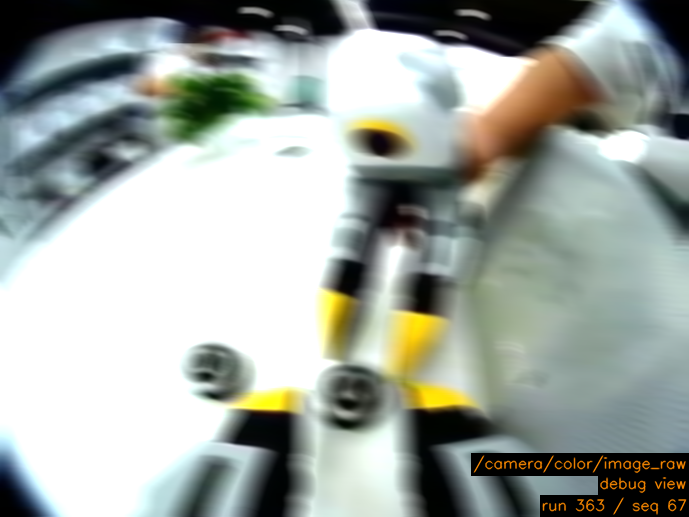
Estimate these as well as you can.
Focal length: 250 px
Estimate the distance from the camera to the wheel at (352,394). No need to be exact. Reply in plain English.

0.13 meters, roughly.

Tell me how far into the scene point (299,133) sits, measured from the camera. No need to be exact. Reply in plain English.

Close to 0.90 meters.

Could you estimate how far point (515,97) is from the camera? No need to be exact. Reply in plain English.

Its depth is about 0.15 meters.

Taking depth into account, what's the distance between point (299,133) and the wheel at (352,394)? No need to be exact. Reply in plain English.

Straight line: 0.99 meters.

